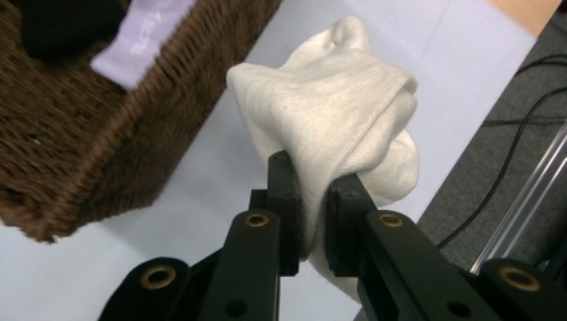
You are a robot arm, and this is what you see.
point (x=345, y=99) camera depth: 109 millimetres
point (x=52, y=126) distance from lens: 238 millimetres
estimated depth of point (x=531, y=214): 936 millimetres
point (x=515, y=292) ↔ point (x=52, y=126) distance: 302 millimetres
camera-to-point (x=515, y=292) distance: 52 millimetres
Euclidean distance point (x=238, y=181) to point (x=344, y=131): 164 millimetres
